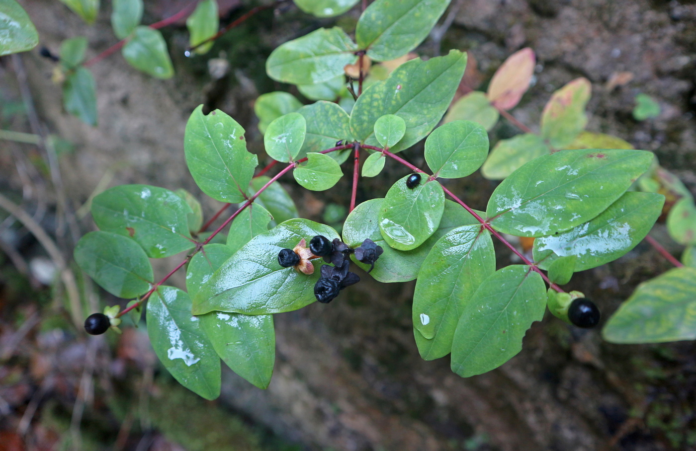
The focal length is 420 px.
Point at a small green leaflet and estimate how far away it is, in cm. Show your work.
Position in the image: (563, 189)
Edge pixels: (489, 217), (652, 156)
Apparent size = √((652 − 489)² + (217 − 156)²) = 174 px
True size ≈ 5.3 cm
Distance from the camera = focal length × true size / apparent size = 420 × 5.3 / 174 = 12.8 cm
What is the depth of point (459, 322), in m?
0.13
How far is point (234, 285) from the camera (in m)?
0.13
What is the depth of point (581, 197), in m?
0.13
